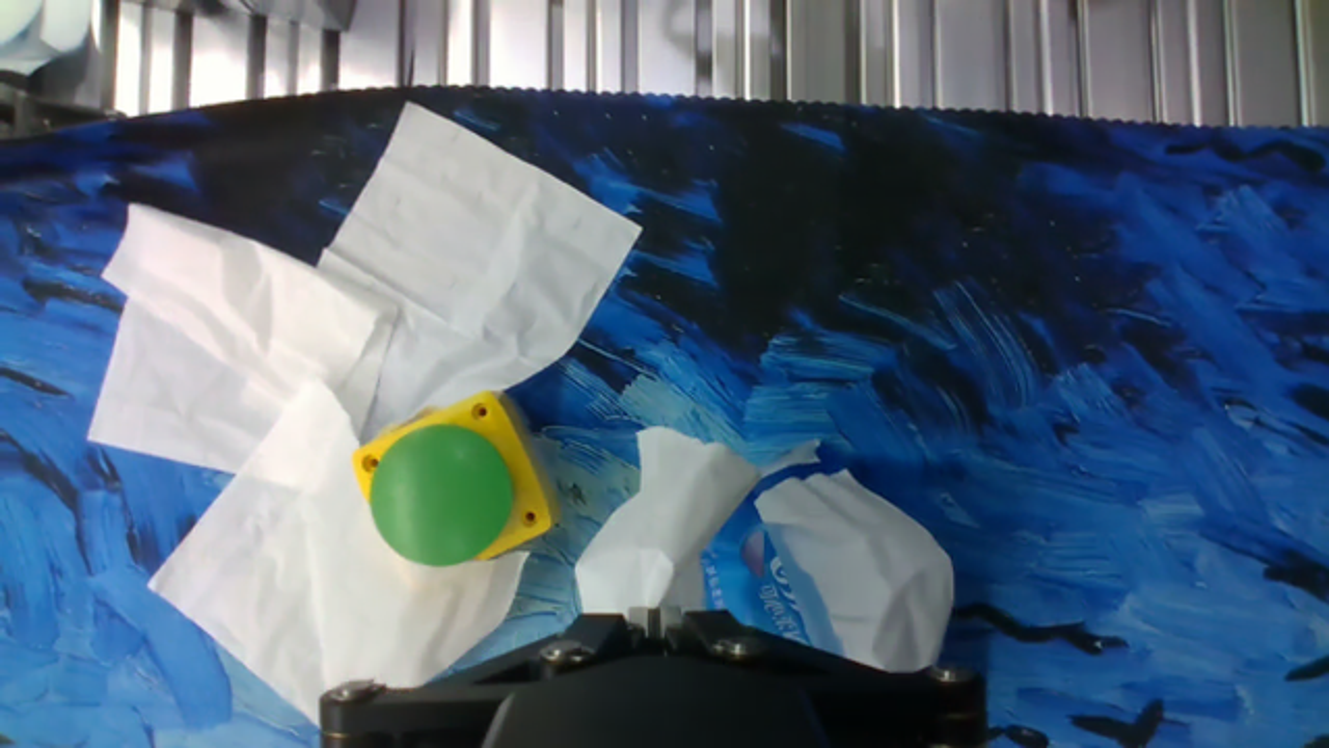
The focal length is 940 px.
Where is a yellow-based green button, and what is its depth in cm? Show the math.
Pixel: (441, 495)
Endpoints: (391, 545), (491, 445)
Apparent size = √((491 - 391)² + (545 - 445)²) = 141 px
Physical size ≈ 5.8 cm
Distance = focal length · physical size / apparent size = 940 · 5.8 / 141 = 38.7 cm
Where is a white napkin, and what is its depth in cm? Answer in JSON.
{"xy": [283, 574], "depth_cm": 47.1}
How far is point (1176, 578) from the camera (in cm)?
47.2
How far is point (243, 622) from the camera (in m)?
0.47
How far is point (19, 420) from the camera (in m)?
0.48
